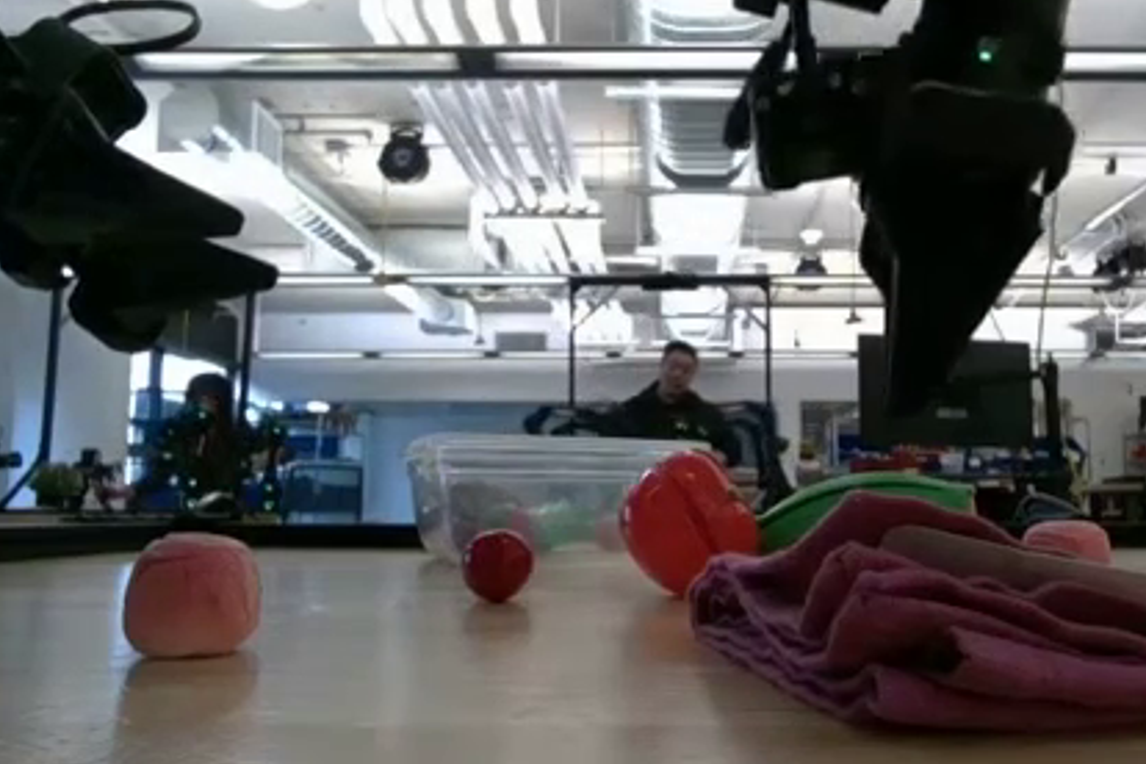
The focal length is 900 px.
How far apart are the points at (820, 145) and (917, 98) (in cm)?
7.8
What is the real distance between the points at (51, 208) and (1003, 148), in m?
0.35
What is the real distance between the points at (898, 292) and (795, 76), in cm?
8.8
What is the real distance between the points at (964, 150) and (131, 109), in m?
0.40
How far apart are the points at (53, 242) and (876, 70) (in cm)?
33.3
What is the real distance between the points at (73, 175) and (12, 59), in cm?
4.6
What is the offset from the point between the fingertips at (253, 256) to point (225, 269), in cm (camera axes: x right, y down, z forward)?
-2.3, 0.3, 2.1
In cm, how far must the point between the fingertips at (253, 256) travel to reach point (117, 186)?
5.7
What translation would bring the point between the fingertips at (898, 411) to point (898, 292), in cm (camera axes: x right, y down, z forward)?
-0.9, -4.2, -3.7
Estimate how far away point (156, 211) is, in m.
0.37
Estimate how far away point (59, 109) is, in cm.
35.3
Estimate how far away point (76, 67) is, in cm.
39.6
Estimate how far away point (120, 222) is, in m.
0.36
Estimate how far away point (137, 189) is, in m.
0.37
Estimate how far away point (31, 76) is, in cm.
34.7
